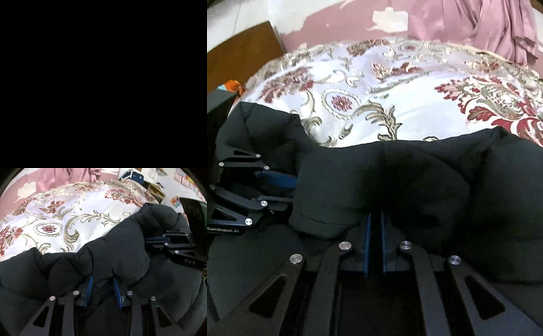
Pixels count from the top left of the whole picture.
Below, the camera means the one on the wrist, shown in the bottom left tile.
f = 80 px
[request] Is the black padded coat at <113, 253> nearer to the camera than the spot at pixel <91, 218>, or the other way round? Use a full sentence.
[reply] Comparing the spot at pixel <91, 218> and the black padded coat at <113, 253>, the smaller distance from the camera belongs to the black padded coat at <113, 253>.
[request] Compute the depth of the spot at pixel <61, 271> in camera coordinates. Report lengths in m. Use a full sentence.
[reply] The distance from the camera to the spot at pixel <61, 271> is 0.090 m.
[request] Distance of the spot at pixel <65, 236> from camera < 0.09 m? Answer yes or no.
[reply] no
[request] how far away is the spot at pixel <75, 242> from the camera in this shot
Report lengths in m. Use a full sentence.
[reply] The depth of the spot at pixel <75, 242> is 0.165 m.
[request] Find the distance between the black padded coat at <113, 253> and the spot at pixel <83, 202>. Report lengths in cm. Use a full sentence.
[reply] The distance separating the black padded coat at <113, 253> and the spot at pixel <83, 202> is roughly 18.7 cm.
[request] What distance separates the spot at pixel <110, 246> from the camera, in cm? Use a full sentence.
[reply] The camera is separated from the spot at pixel <110, 246> by 9.8 cm.
